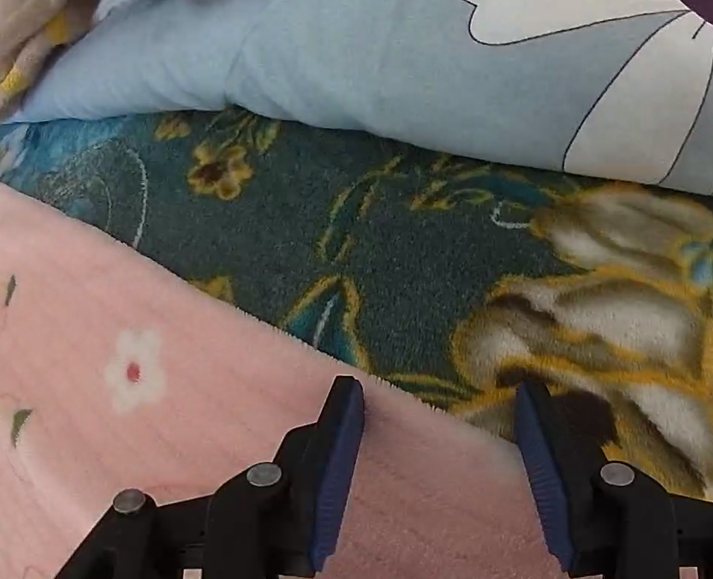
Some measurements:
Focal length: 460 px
Compute the depth of the daisy-print quilt seen at (587,19) in camera coordinates. No need to be exact.
about 11 centimeters
Is the separation between the spot at (559,239) and the camera under 6 centimeters?
no
Where along the depth axis is the spot at (417,358), counting from the camera? No need to be exact.
about 13 centimeters
Is the spot at (530,480) more than 20 centimeters from where the picture was taken?
no
